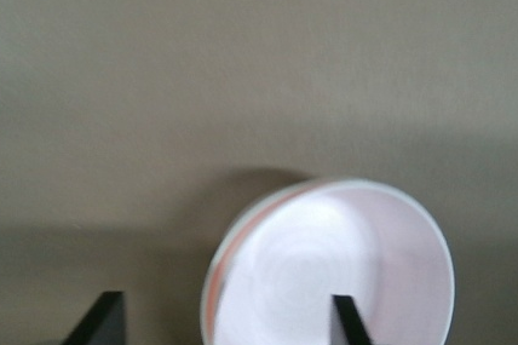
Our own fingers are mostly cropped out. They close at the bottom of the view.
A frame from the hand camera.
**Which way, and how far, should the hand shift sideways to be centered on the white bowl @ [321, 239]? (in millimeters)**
41 mm right

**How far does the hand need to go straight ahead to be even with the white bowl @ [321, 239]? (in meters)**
0.064 m

